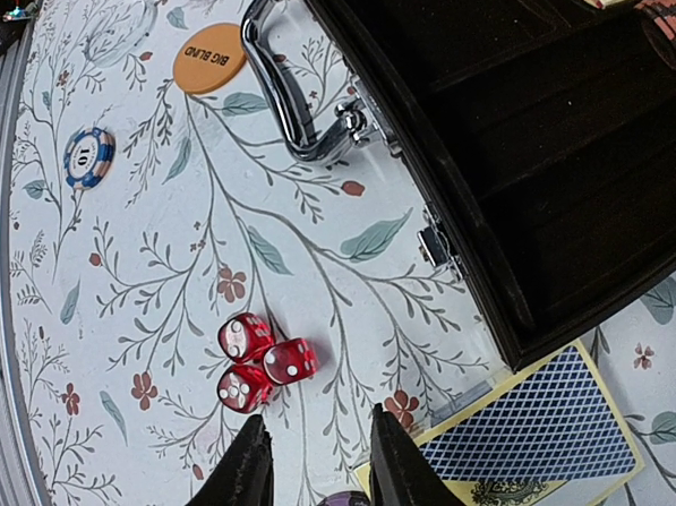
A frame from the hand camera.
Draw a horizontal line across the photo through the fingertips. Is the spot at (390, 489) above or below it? Below
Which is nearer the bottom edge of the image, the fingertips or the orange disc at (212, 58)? The fingertips
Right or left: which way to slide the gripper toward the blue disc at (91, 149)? Left
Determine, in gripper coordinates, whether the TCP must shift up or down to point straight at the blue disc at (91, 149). Up
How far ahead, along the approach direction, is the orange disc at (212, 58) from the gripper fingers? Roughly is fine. Roughly 16 centimetres
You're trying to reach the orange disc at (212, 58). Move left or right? Left
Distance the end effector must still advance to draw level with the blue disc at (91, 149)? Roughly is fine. Roughly 14 centimetres
